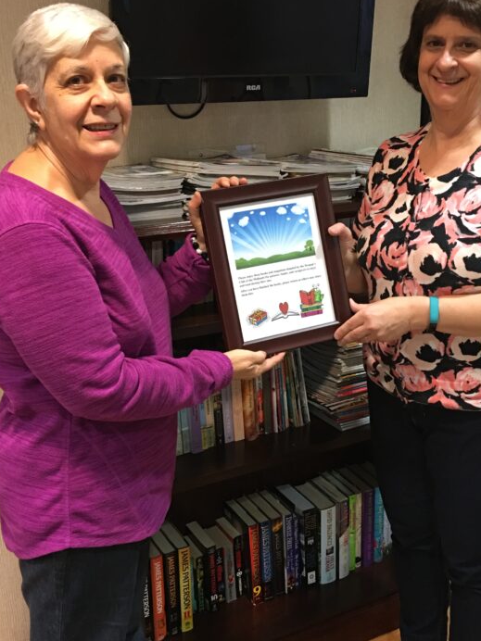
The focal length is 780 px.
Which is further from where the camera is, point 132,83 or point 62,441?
point 132,83

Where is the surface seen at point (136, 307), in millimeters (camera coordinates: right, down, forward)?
(-171, -22, 1290)

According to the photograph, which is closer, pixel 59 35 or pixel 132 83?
pixel 59 35

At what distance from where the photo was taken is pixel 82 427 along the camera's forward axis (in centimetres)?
129

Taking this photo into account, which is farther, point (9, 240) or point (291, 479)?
point (291, 479)

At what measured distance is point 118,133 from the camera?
1255mm

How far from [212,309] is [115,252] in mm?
592

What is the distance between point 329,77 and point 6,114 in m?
0.77

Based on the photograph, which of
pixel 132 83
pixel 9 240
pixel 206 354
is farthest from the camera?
pixel 132 83

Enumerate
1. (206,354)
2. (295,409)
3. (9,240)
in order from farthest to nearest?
(295,409)
(206,354)
(9,240)

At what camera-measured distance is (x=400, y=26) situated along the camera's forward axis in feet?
6.89

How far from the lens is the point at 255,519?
2052 millimetres

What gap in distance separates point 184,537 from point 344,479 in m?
0.49

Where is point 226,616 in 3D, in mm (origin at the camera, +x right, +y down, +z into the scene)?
(-36, 776, 2035)

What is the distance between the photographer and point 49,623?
4.35ft

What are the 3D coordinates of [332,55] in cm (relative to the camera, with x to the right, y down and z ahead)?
(22, -64, 190)

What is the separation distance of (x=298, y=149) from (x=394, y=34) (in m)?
0.41

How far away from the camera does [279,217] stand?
1.56 m

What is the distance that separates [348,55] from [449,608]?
142 cm

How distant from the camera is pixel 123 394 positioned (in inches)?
48.3

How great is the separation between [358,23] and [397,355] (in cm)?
85

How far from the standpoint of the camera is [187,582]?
1961 millimetres

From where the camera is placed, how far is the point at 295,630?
1.99m
